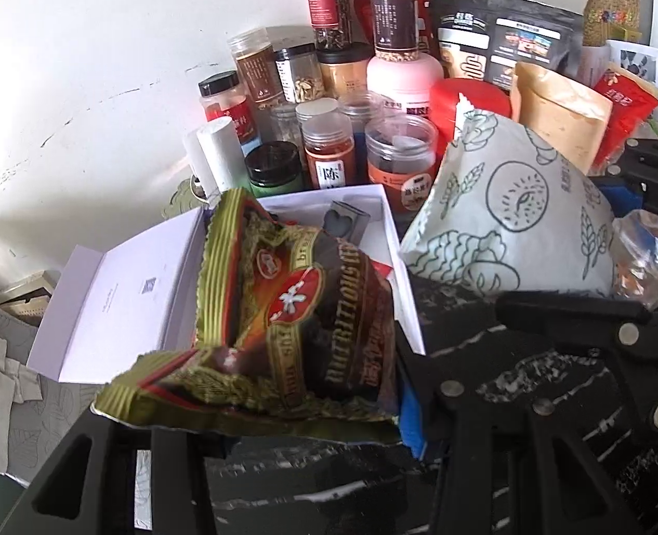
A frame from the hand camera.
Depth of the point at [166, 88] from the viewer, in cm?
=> 44.6 centimeters.
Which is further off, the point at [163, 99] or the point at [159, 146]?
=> Probably the point at [159, 146].
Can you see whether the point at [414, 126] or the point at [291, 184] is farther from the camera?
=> My answer is the point at [291, 184].
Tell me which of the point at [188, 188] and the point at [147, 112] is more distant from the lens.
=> I think the point at [188, 188].
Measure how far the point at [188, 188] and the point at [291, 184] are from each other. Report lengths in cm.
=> roughly 26.1 centimeters
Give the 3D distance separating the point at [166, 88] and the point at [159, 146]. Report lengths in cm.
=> About 12.5 centimeters.
